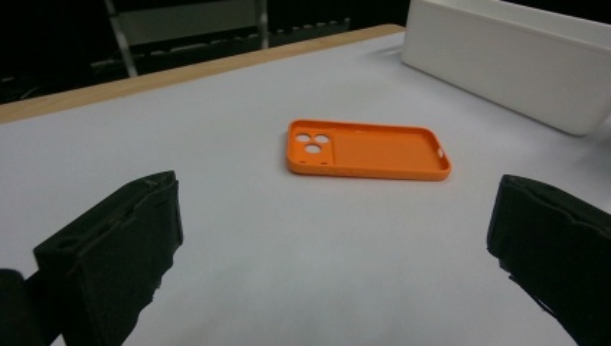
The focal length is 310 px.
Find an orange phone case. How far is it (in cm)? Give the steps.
Location: (346, 149)
Endpoints: (287, 145), (445, 155)
Apparent size = sqrt((445 - 287)^2 + (155 - 145)^2) = 158 px
Real size: about 15.5 cm
Depth = focal length * real size / apparent size = 310 * 15.5 / 158 = 30.4 cm
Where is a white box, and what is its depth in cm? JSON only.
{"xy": [522, 54], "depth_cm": 35.0}
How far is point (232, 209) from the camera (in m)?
0.25
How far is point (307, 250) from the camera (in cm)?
22.3
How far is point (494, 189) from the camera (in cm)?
27.9
